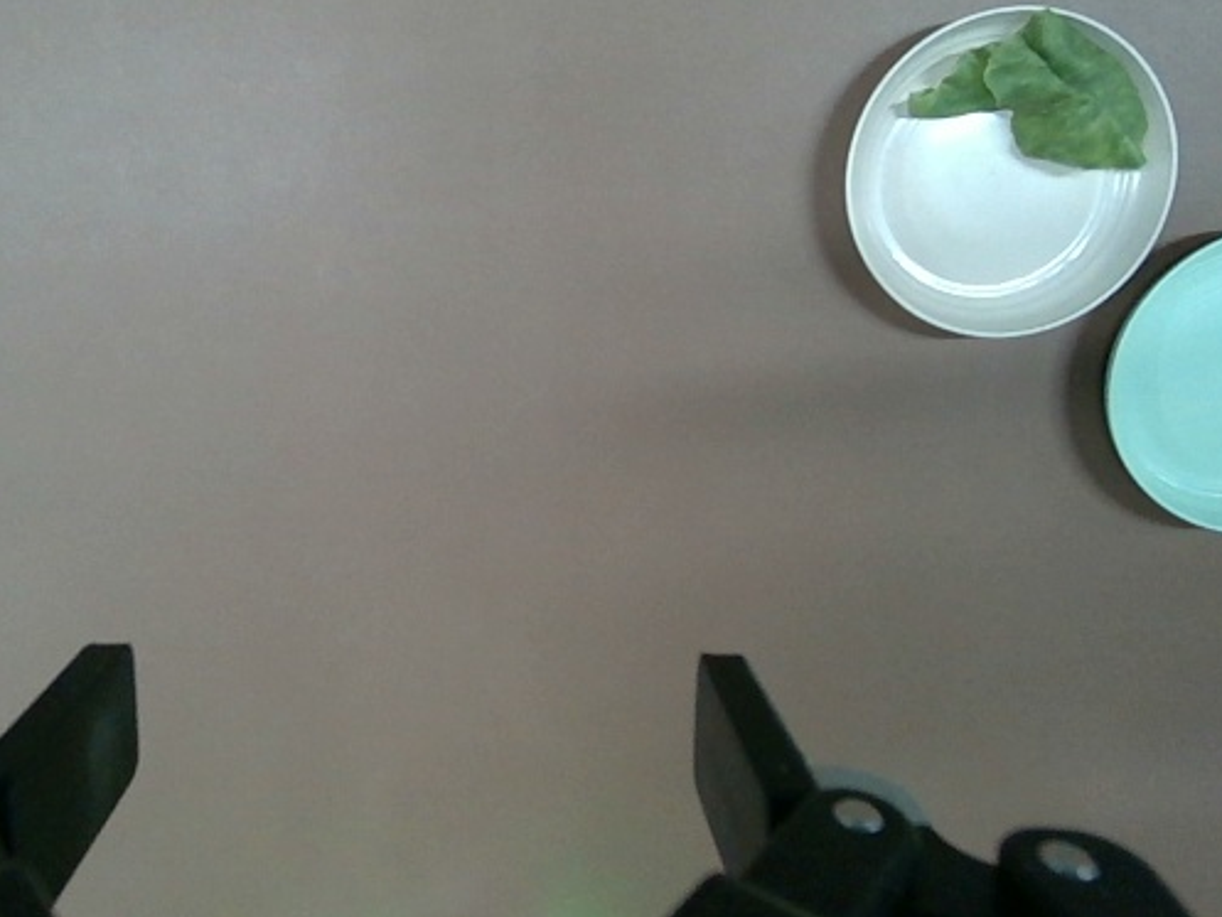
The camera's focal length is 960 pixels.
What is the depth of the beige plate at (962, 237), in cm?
59.5
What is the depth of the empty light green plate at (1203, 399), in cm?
61.9
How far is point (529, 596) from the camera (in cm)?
64.7
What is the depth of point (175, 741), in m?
0.671
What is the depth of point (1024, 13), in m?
0.553
